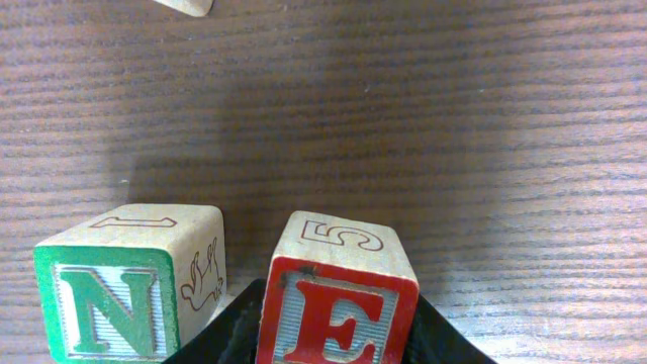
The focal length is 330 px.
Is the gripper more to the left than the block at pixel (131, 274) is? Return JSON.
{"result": false}
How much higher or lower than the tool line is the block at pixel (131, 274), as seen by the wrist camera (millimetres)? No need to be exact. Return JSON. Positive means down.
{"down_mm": -26}
